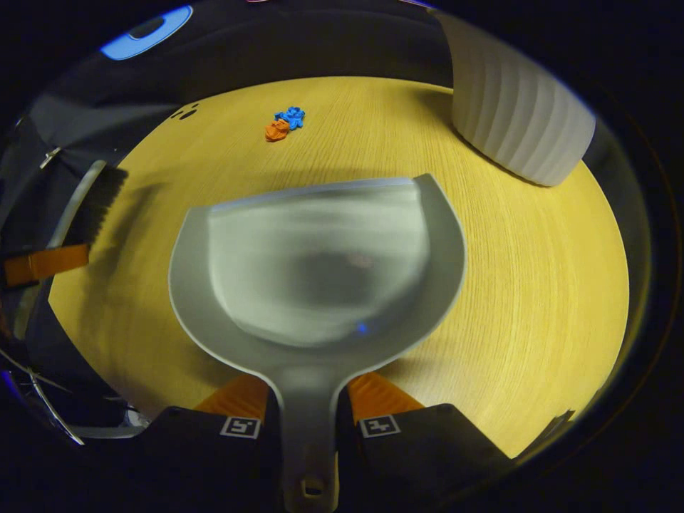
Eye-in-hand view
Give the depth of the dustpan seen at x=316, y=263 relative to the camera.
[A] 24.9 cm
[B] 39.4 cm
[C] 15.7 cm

C

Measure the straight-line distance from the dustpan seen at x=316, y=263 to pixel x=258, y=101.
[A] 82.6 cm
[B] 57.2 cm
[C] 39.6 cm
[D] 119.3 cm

C

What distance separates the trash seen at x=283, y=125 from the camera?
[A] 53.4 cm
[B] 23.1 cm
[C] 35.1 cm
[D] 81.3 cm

B

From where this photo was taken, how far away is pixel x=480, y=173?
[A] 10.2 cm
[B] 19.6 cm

B

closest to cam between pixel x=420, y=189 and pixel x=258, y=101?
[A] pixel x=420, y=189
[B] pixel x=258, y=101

A

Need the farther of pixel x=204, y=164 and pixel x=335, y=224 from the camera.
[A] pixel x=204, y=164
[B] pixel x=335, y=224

A

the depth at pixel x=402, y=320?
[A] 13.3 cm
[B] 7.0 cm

A

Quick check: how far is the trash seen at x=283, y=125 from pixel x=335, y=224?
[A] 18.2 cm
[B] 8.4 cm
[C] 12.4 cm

A

